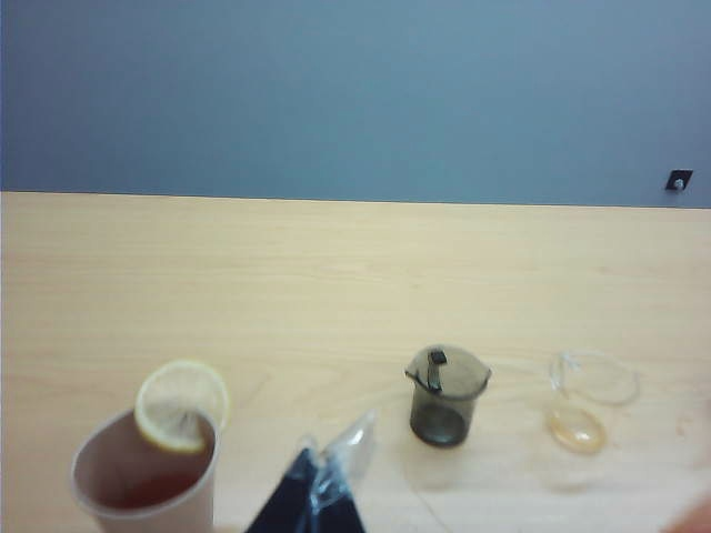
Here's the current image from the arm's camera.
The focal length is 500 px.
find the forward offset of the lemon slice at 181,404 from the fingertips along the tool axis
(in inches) About 6.4 in
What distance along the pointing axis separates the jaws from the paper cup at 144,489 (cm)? About 14.4 cm
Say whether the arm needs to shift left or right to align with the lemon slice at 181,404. Left
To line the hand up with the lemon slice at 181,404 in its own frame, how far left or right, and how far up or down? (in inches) 4.1 in left, then 5.6 in down
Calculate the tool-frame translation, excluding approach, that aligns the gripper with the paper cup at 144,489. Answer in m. 0.130 m left, then 0.196 m down
